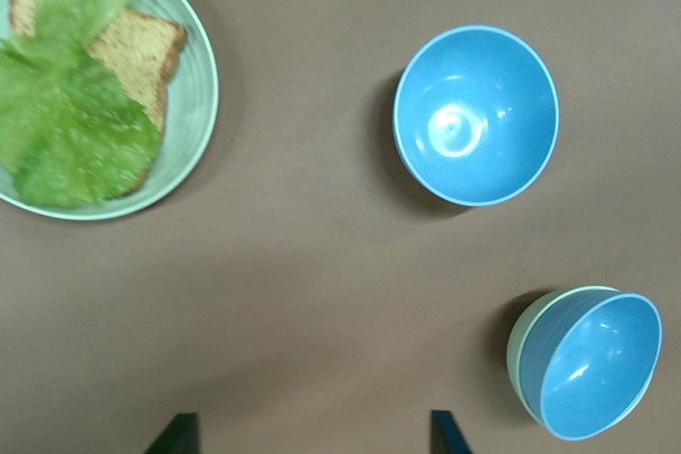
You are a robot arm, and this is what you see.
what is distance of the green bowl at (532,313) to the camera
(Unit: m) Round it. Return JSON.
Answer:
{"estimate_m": 0.37}
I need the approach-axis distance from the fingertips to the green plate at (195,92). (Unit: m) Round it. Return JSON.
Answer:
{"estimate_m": 0.19}
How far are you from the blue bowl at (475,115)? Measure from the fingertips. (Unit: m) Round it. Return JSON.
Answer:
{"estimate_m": 0.31}
